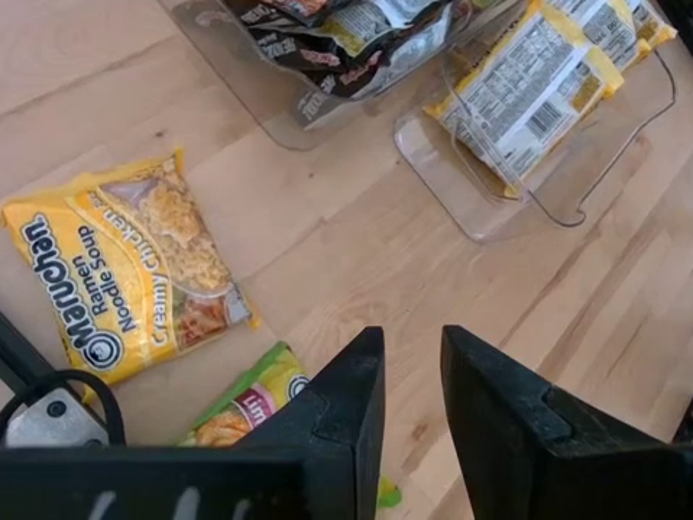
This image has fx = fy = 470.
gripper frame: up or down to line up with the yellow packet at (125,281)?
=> In the gripper frame, the vertical direction toward the yellow packet at (125,281) is down.
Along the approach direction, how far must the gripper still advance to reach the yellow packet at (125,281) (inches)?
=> Measured along the approach axis, the fingertips are short of the yellow packet at (125,281) by 6.6 in.
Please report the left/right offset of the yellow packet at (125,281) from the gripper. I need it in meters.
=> In the left-right direction, the yellow packet at (125,281) is displaced from the claw by 0.163 m left.
